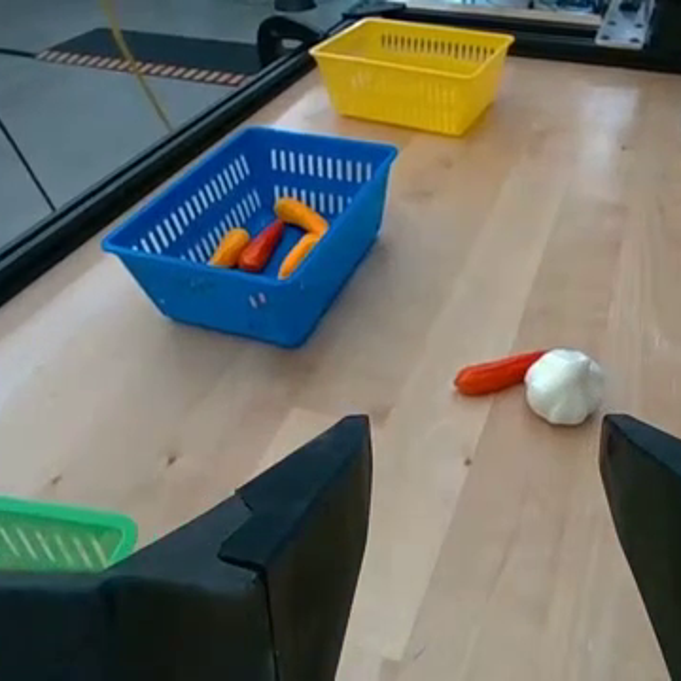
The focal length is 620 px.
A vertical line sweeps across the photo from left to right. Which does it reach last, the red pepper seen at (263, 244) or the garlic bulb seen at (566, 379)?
the garlic bulb
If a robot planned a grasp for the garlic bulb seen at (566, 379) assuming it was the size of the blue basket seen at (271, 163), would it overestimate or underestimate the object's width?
overestimate
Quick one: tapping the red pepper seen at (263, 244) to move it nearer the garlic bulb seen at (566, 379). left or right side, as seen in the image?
left
